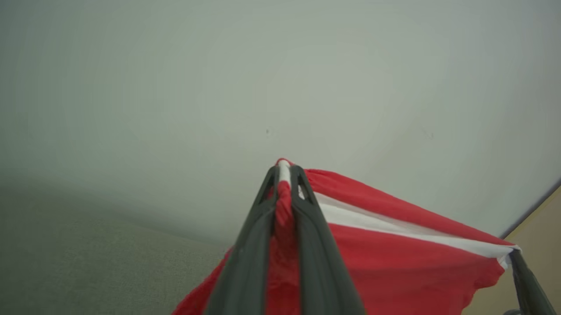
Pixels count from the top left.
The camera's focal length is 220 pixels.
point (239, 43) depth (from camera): 0.398 m.
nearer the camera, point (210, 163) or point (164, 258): Point (164, 258).
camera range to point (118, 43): 0.345 m.
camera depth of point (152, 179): 0.466 m.
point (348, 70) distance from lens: 0.442 m.
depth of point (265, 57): 0.419 m.
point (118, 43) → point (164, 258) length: 0.364 m.
